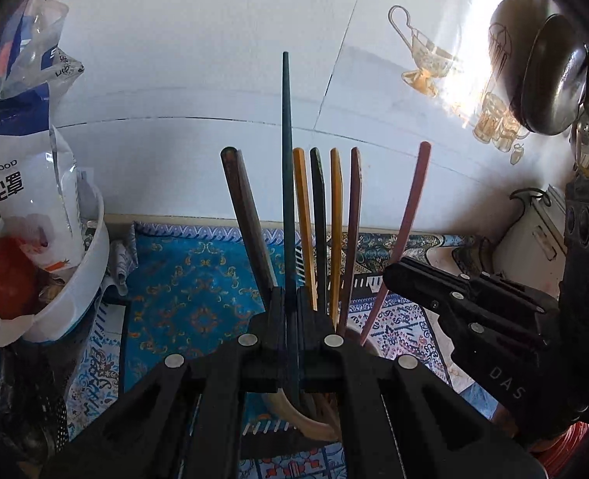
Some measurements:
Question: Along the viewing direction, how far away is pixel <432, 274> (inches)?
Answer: Around 4.9 in.

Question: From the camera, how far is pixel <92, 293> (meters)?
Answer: Around 0.157 m.

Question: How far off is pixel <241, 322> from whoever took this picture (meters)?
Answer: Around 0.252 m.

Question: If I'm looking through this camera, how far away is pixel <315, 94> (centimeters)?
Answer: Around 19.5 cm.

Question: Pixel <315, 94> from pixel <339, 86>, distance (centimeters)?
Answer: Around 2.5 cm.

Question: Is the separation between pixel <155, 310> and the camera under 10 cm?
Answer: No.

